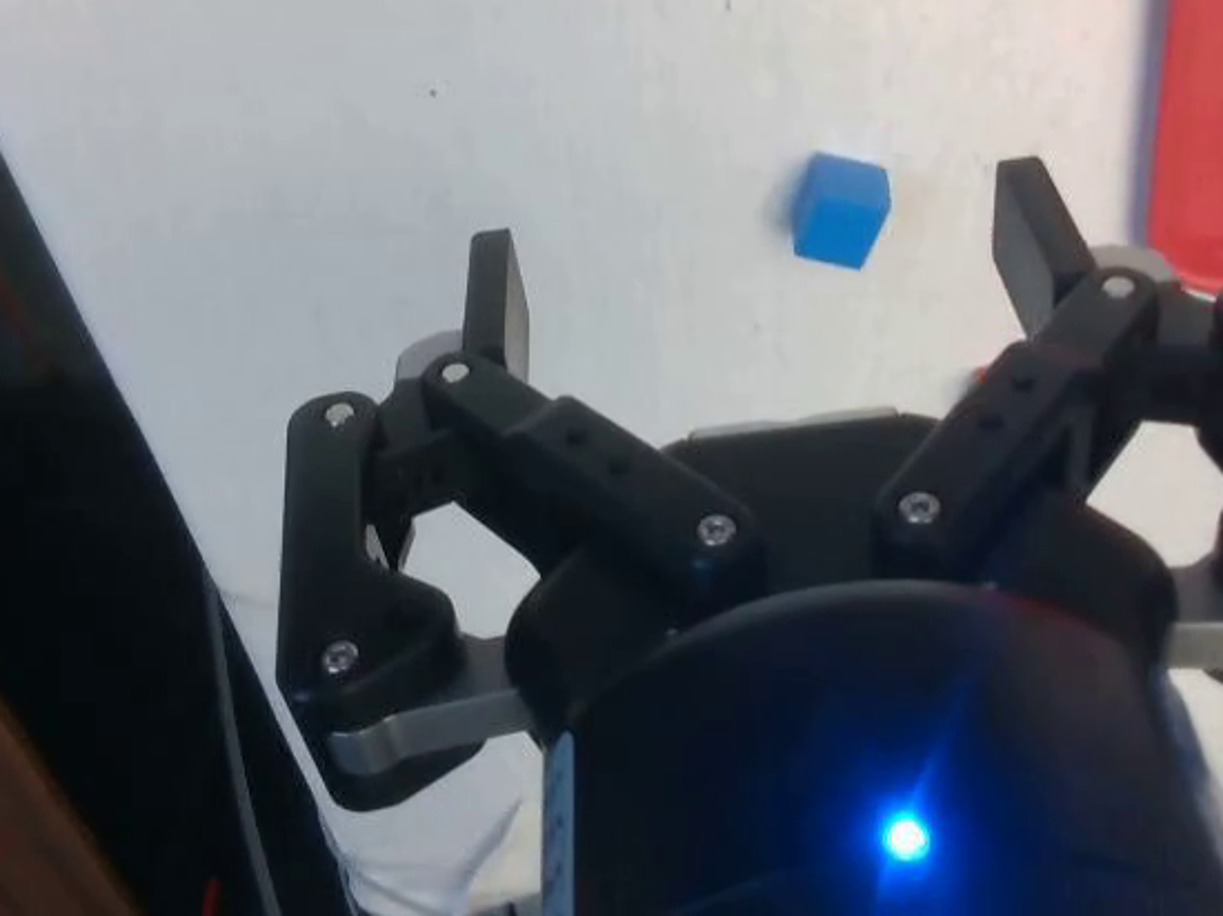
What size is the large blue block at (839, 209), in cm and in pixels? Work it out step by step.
True size ≈ 3.9 cm
Edges: (828, 260), (851, 160)
Apparent size = √((851 − 828)² + (260 − 160)²) = 103 px
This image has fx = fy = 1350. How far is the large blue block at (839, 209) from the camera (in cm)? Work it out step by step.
Depth = focal length × true size ÷ apparent size = 1350 × 3.9 ÷ 103 = 51.1 cm
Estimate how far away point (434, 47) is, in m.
0.501
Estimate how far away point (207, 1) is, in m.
0.495
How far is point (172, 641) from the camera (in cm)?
172.0
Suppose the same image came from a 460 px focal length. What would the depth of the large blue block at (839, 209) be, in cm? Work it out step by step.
Depth = focal length × true size ÷ apparent size = 460 × 3.9 ÷ 103 = 17.4 cm
